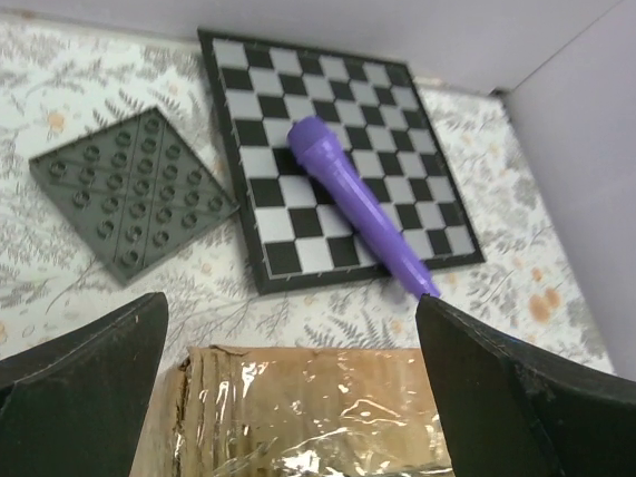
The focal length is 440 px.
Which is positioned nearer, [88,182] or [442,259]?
[88,182]

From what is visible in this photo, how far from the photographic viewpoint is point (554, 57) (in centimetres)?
74.7

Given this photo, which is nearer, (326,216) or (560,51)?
(326,216)

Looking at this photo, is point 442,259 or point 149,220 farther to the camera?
point 442,259

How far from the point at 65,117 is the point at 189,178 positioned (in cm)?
12.8

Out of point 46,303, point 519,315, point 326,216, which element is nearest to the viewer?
point 46,303

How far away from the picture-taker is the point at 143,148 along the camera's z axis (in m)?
0.395

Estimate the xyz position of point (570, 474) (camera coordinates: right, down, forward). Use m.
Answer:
(0.040, 0.037, 0.069)

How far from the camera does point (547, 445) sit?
2.94 inches

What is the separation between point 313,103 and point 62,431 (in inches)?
19.33

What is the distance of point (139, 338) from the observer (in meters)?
0.121

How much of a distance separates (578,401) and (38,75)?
18.98 inches

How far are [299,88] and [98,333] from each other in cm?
47.1

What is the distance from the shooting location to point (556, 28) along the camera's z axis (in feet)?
2.262

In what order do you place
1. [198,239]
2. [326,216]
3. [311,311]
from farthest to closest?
[326,216], [311,311], [198,239]

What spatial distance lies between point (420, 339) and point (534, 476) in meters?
0.070

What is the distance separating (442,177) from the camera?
58.7 cm

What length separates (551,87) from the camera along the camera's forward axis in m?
0.752

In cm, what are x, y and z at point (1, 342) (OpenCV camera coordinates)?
(-23.1, 7.6, 30.3)

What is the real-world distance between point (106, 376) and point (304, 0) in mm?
527

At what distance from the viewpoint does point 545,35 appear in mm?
697

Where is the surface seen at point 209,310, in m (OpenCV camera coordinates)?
(-0.097, 0.065, 0.388)

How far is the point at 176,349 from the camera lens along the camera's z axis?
14.20 inches
